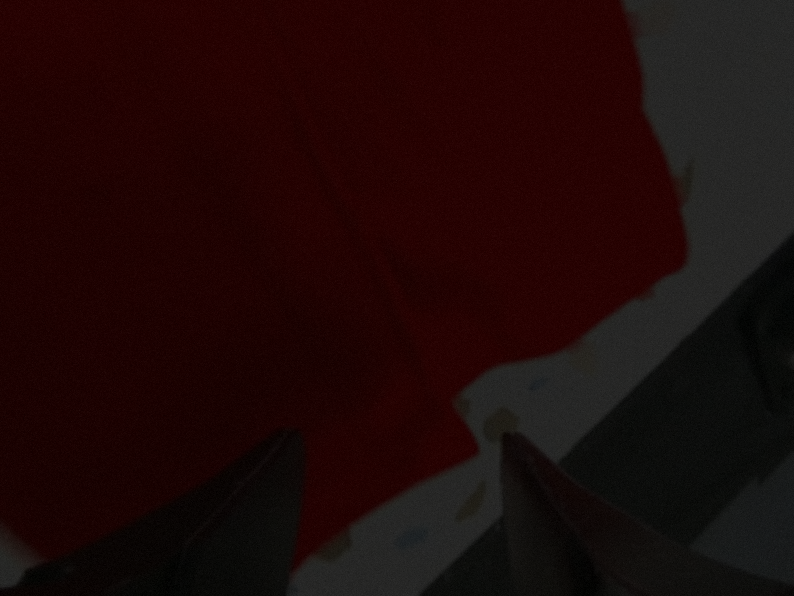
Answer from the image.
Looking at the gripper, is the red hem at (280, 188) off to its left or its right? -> Left
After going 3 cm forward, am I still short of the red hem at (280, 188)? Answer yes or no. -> Yes
